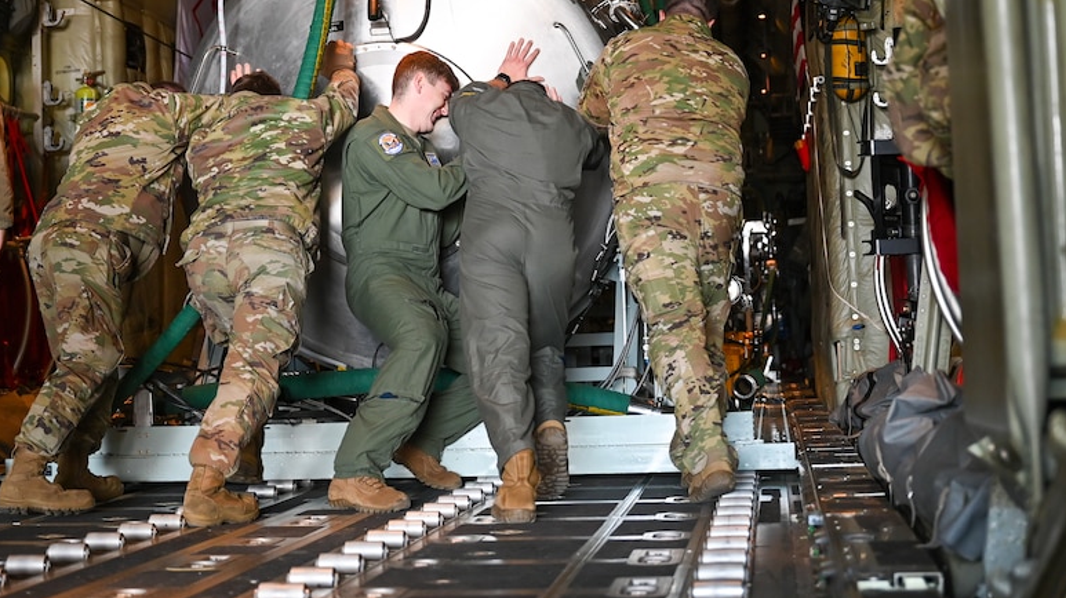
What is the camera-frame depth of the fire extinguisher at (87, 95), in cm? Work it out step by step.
Opposite edges: (83, 72), (83, 116)
Physical size across the line of sight ≈ 23.3 cm
Apparent size = 116 − 72 = 44 px
Focal length ≈ 1410 px
Distance from the camera = focal length × physical size / apparent size = 1410 × 23.3 / 44 = 746.7 cm
